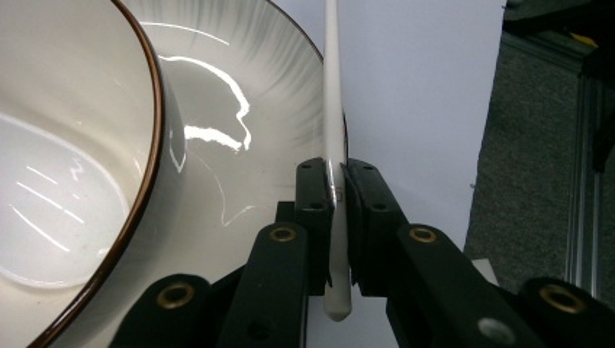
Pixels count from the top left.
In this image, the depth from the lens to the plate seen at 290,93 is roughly 13.9cm.
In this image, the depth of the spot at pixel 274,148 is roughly 13.7cm.
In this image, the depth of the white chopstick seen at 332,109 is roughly 10.8cm.
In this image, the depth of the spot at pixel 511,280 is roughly 76.0cm.
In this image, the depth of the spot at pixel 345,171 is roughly 9.7cm.
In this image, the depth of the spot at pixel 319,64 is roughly 12.3cm.
